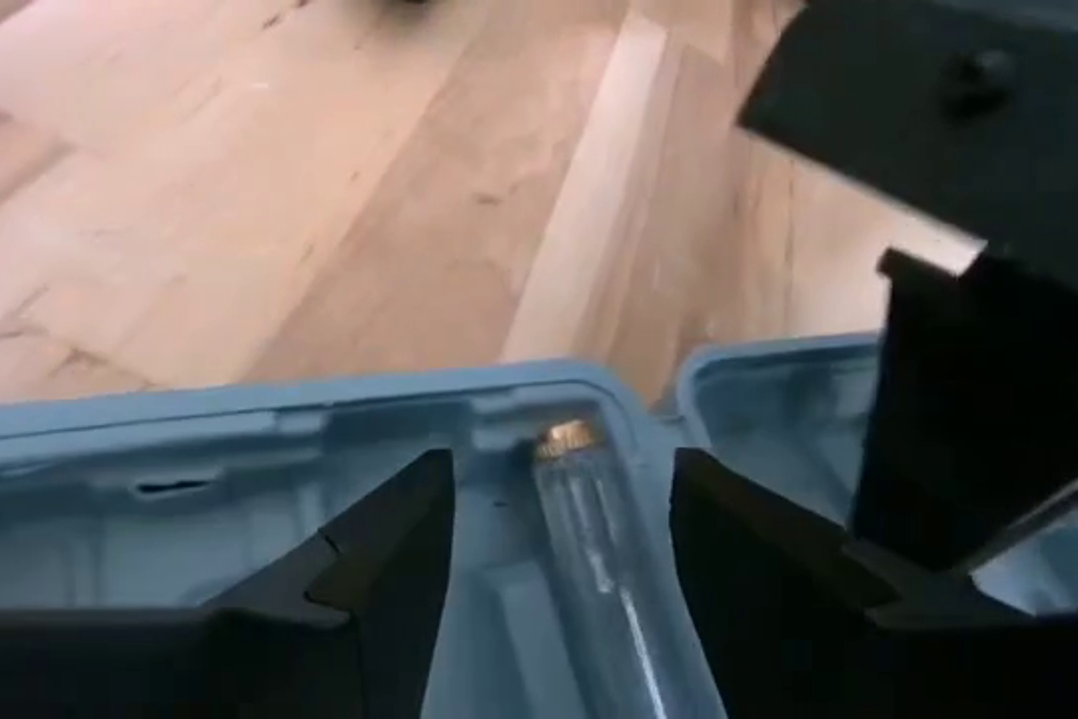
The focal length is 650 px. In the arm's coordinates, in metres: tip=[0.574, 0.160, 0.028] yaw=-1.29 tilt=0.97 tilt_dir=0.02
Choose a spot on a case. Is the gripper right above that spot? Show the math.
Case: pixel (154, 480)
Where the gripper would land: (509, 514)
Offset right in the image ≈ -0.063 m
Offset up in the image ≈ -0.005 m (measured in the arm's xy plane; from this camera angle, the point appears above the landing spot)
Image right, in the arm's axes = (cos(yaw), sin(yaw)) = (cos(-1.29), sin(-1.29)) = (0.277, -0.961)
Image up, in the arm's axes = (-sin(yaw), cos(yaw)) = (0.961, 0.277)
Move = offset right · image right + offset up · image up = -0.063 · (0.277, -0.961) + (-0.005) · (0.961, 0.277) = (-0.022, 0.059) m
Target = tip + move = (0.574, 0.160) + (-0.022, 0.059) = (0.552, 0.219) m
Length of the move = √((-0.022)² + 0.059²) = 0.063 m
Lined up (within 0.02 m)? 0.063 ≥ 0.02, so no
